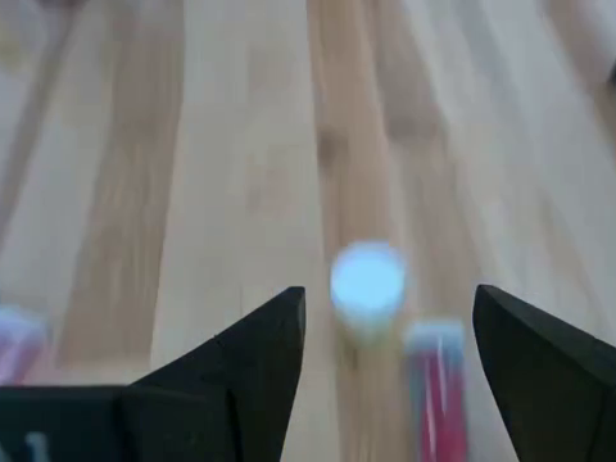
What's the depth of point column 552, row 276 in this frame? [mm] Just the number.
197
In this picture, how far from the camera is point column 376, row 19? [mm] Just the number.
310
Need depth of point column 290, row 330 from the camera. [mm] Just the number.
88
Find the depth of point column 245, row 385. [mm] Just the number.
65
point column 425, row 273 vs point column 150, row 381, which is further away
point column 425, row 273
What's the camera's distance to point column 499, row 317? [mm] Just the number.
84
